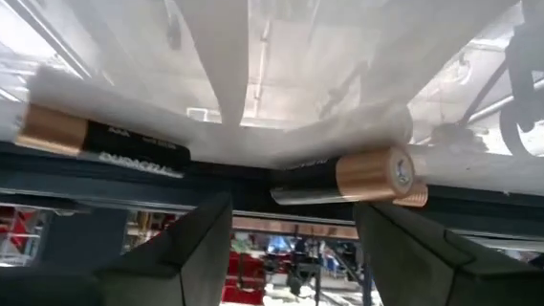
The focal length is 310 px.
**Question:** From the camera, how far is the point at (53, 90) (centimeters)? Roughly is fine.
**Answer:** 7 centimeters

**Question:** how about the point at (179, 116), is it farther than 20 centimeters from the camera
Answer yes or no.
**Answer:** no

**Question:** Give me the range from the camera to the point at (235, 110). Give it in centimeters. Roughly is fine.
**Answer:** 7 centimeters

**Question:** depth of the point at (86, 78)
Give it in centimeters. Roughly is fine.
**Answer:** 6 centimeters

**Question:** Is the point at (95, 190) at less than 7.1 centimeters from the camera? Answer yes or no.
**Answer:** no

